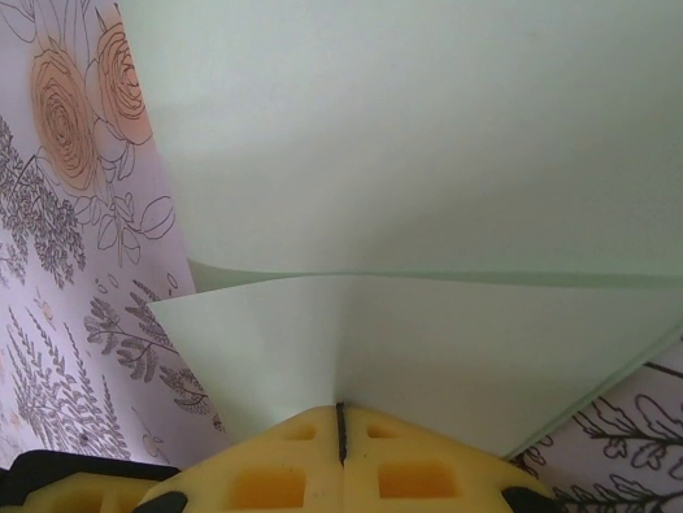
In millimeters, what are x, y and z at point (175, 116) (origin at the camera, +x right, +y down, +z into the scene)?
(-34, -29, 102)

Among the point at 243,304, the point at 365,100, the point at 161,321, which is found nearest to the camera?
the point at 365,100

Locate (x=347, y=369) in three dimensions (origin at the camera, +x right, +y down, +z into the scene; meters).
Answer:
(0.001, 0.020, 0.090)

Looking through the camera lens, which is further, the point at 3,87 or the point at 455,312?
the point at 3,87

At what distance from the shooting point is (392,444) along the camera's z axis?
0.247 ft

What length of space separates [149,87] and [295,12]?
0.151 ft

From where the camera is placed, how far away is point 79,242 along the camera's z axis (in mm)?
156

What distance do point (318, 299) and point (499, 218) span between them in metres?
0.04

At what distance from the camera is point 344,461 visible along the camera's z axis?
71 mm

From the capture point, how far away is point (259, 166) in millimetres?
90

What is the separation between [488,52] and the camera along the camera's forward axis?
2.27 inches

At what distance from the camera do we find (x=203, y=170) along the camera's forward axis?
0.10 meters

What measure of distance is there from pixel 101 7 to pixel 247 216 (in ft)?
0.20

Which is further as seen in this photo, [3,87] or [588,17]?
[3,87]

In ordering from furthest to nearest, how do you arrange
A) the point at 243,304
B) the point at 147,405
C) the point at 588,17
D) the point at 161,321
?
the point at 147,405
the point at 161,321
the point at 243,304
the point at 588,17

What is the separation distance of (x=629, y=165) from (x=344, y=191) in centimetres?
3.9

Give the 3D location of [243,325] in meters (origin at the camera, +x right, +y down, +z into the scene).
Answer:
(-0.021, 0.014, 0.107)

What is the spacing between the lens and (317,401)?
0.10 metres

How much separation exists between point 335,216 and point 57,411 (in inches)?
8.35

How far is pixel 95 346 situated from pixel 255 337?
3.76 inches

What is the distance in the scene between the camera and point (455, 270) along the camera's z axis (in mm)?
70

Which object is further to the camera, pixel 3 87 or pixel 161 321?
pixel 3 87

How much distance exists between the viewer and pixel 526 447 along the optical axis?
0.232ft
